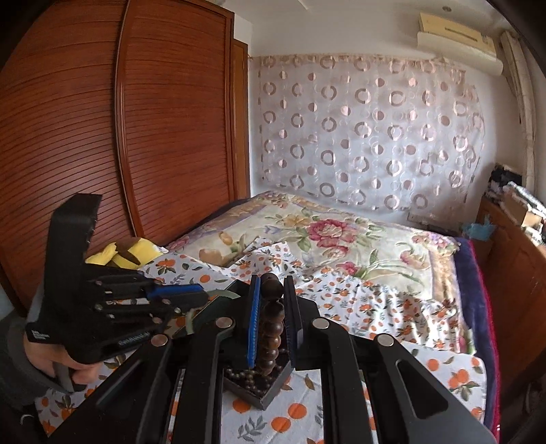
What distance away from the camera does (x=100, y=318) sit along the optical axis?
0.102 metres

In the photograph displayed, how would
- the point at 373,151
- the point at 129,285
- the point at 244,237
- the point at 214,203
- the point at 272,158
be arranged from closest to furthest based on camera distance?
the point at 129,285, the point at 244,237, the point at 214,203, the point at 373,151, the point at 272,158

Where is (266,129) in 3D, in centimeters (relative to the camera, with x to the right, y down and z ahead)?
(-6.5, -107.0, 206.8)

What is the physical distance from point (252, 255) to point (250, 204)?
0.587 meters

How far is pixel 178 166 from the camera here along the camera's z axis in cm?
96.1

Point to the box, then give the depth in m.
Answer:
[269, 392], 0.157 m

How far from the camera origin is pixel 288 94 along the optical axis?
1.779 metres

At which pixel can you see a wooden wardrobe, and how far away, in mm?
[102,136], 586 mm

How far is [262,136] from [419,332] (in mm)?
2190

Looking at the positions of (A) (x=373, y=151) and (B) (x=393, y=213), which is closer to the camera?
(A) (x=373, y=151)

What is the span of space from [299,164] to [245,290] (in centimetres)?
195.6

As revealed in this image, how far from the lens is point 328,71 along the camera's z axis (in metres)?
1.493

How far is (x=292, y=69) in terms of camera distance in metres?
1.634

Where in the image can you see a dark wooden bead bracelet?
[273, 317]

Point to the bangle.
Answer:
[221, 293]

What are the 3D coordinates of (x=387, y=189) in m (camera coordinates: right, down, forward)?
(1.069, -0.379, 1.716)

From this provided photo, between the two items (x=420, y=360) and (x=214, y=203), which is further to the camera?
(x=214, y=203)

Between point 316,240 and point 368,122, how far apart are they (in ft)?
4.278

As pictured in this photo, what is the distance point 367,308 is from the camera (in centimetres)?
60.8

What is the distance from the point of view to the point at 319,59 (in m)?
1.468

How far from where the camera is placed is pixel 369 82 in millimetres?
1366
